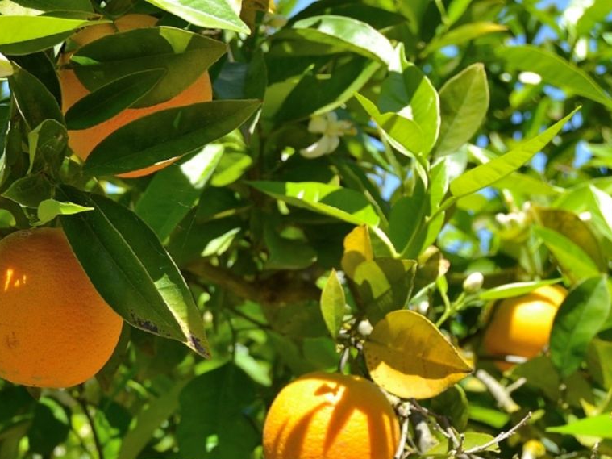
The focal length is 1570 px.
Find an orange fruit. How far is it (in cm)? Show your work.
Position in the image: (131, 114)
Edges: (118, 174), (133, 14)
Size in pixels = sqrt((133 - 118)^2 + (174 - 14)^2) = 161 px
Real size ≈ 7.5 cm
Distance from the camera = focal length * real size / size in pixels = 1570 * 7.5 / 161 = 73.1 cm
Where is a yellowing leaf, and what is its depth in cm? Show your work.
Position in the image: (412, 356)
Edges: (370, 335), (458, 380)
Size in pixels = sqrt((458 - 370)^2 + (380 - 335)^2) = 99 px
Real size ≈ 4.9 cm
Distance from the camera = focal length * real size / size in pixels = 1570 * 4.9 / 99 = 77.7 cm
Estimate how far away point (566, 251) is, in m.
0.989
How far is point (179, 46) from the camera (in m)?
0.689
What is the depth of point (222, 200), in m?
0.925
